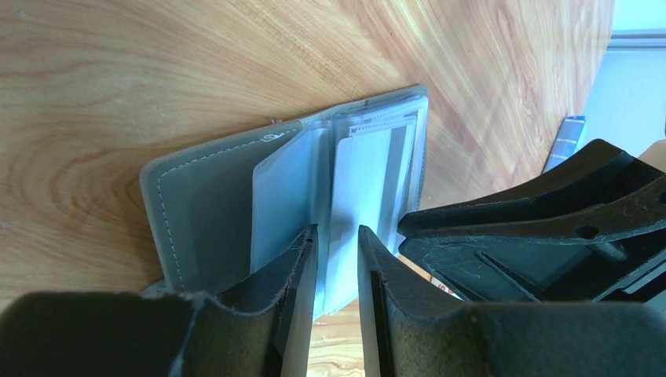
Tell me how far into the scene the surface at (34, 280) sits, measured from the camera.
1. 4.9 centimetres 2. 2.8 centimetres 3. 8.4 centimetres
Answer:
3
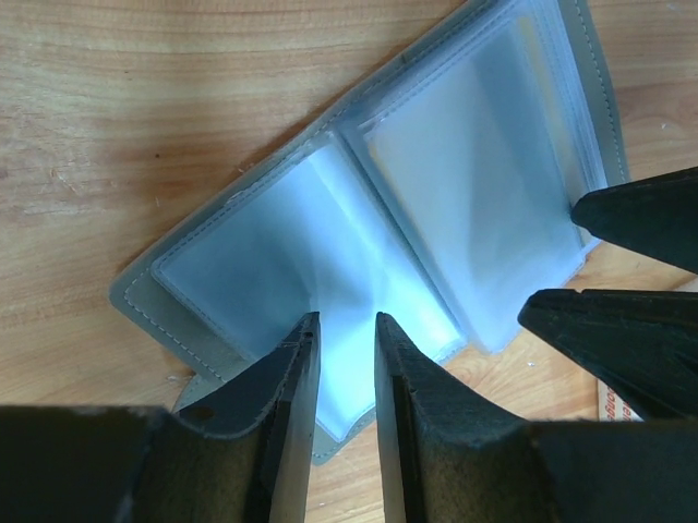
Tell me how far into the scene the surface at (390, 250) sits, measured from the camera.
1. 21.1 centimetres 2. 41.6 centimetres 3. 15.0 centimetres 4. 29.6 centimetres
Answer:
3
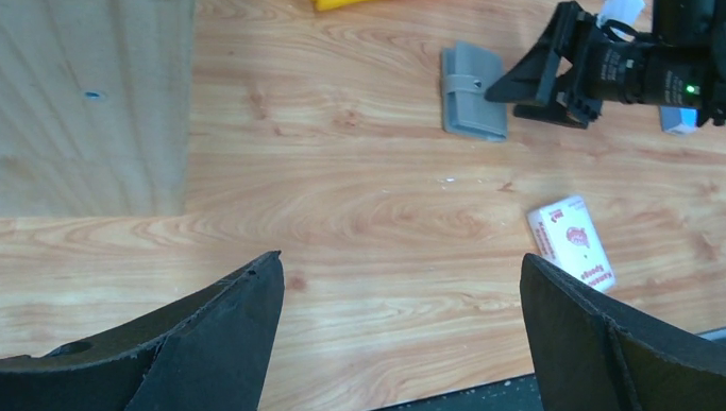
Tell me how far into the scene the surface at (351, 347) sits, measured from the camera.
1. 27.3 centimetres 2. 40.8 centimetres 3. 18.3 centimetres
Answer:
2
